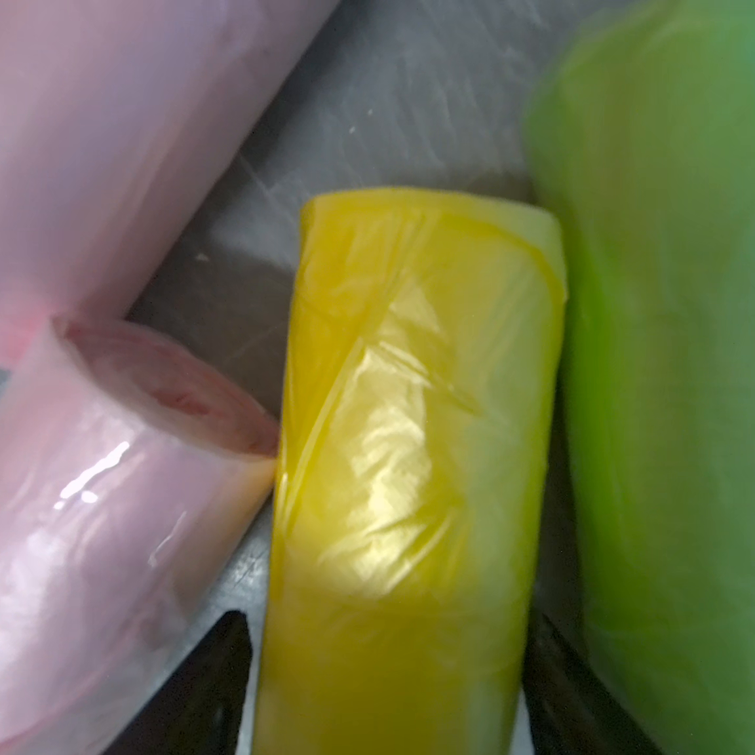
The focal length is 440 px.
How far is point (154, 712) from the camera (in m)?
0.067
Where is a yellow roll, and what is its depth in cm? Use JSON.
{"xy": [405, 443], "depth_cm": 6.6}
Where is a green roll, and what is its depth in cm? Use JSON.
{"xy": [739, 408], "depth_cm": 6.7}
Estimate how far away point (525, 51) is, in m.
0.106
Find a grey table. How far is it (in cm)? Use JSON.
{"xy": [379, 102], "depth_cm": 10.7}
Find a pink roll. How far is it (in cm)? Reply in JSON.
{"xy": [72, 544], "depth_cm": 6.5}
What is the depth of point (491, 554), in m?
0.069
